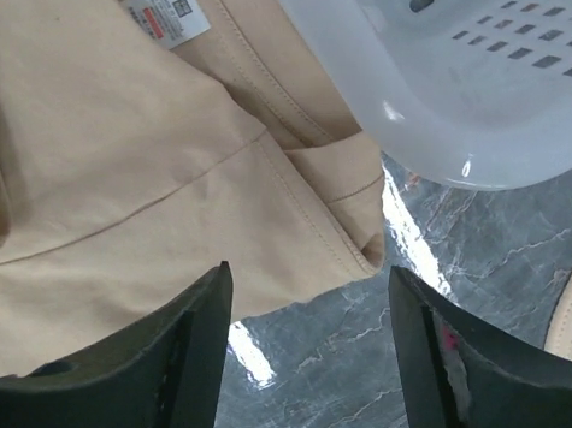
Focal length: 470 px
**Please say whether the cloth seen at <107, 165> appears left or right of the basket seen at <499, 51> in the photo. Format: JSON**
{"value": "left"}

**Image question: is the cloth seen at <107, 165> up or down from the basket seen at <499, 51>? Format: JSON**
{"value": "down"}

